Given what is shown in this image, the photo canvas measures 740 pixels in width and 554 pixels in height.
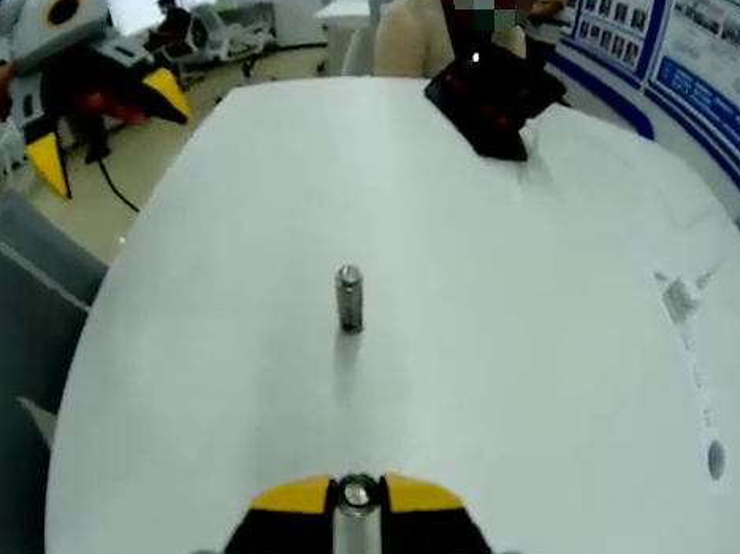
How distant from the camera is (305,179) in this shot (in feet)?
1.094

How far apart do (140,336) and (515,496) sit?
29.2cm

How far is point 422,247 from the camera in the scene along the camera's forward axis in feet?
0.903

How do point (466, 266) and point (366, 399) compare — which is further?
point (466, 266)

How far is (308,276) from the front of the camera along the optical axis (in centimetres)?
25.3

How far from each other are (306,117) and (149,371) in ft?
1.270

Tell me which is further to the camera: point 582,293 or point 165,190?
point 165,190

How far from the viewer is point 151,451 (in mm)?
161

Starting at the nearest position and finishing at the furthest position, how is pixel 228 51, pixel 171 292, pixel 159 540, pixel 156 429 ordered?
1. pixel 159 540
2. pixel 156 429
3. pixel 171 292
4. pixel 228 51

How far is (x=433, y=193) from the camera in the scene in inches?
12.72

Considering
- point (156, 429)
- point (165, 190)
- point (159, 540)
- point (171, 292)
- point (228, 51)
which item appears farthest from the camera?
point (228, 51)

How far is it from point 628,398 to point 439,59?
805mm

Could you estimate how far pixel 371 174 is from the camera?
34.0 centimetres

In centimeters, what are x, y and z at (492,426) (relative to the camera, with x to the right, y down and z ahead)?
(7.8, 9.2, 18.4)

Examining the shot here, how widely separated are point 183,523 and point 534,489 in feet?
0.720

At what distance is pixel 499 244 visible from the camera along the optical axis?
283 millimetres

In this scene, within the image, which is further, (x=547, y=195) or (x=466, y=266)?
(x=547, y=195)

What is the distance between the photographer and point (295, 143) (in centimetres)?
38.5

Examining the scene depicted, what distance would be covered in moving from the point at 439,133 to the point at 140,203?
183.0cm

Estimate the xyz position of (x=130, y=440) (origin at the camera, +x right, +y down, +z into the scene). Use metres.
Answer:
(-0.164, 0.106, 0.163)

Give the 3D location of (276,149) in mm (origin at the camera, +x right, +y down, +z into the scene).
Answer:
(-111, -159, 376)

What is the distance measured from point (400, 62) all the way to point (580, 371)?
0.782m

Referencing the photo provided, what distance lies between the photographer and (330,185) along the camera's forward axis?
326mm
